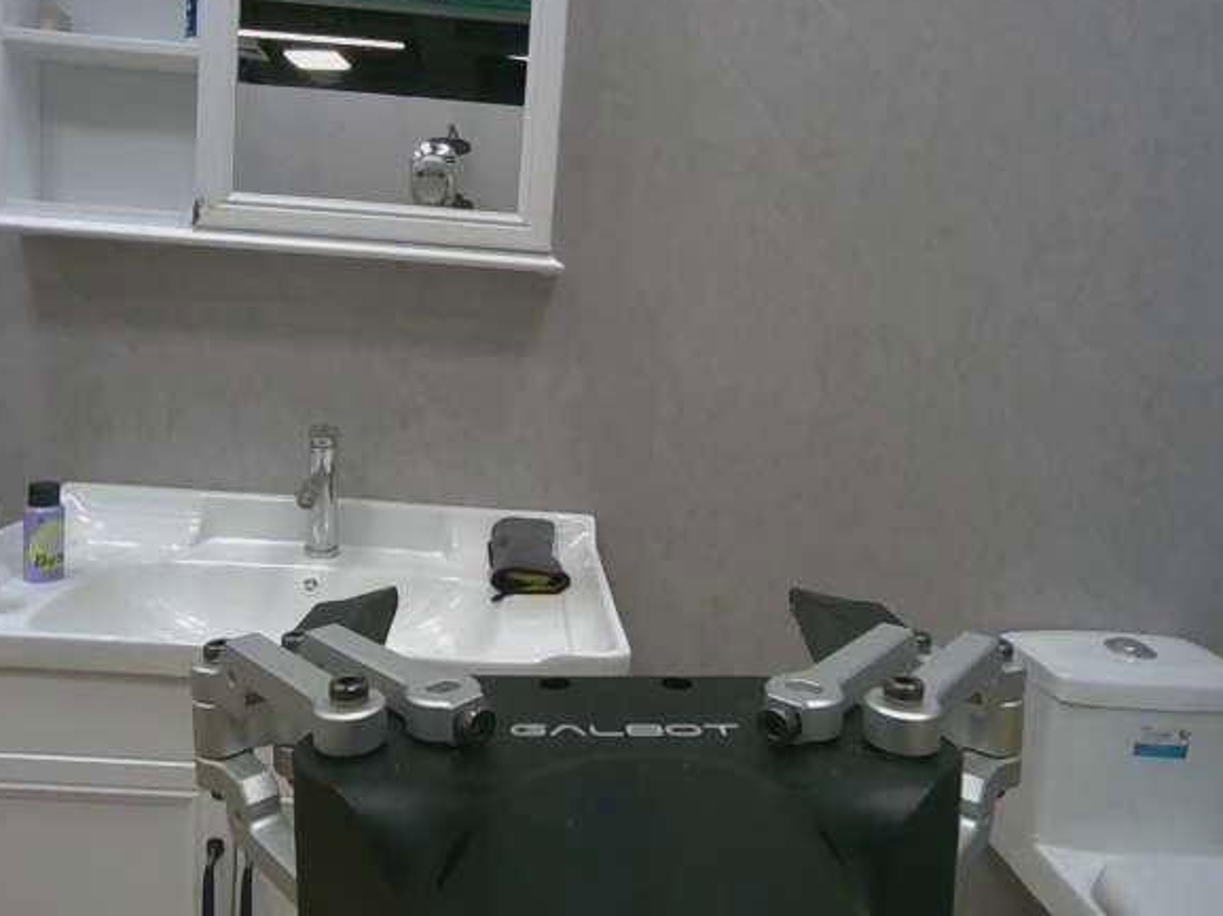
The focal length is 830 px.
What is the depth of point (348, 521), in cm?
120.6
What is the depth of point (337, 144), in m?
1.07
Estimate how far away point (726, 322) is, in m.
1.23
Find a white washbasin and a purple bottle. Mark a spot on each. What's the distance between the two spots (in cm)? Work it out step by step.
White washbasin: at (172, 568), depth ≈ 110.0 cm
Purple bottle: at (45, 519), depth ≈ 97.2 cm
Gap across the image ≈ 12.3 cm
Depth gap = 110.0 - 97.2 = 12.8 cm
Total distance = √(gap across the image² + depth gap²) = √(12.3² + 12.8²) = 17.8 cm
